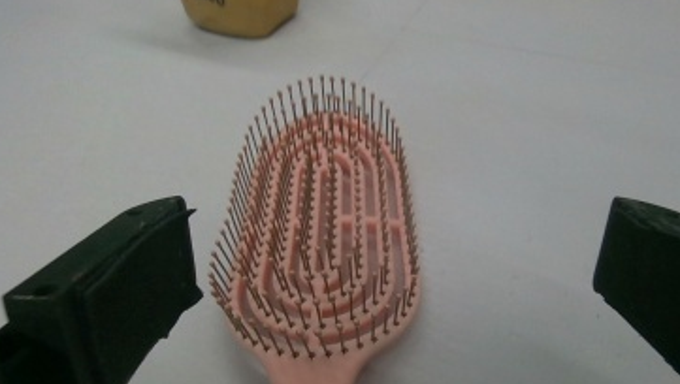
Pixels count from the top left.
<question>Now determine: pixel [573, 87] or pixel [315, 183], which is farther from the camera?</question>
<answer>Pixel [573, 87].</answer>
<question>Give the depth of pixel [102, 51] relative to the camera. In centimeters, please. Don't use digits.</question>
<answer>Thirty centimetres.</answer>
<question>How far away does pixel [53, 44] sit from the point where this was shot? In centimeters, please. Don't use digits.</question>
<answer>Thirty-one centimetres.</answer>
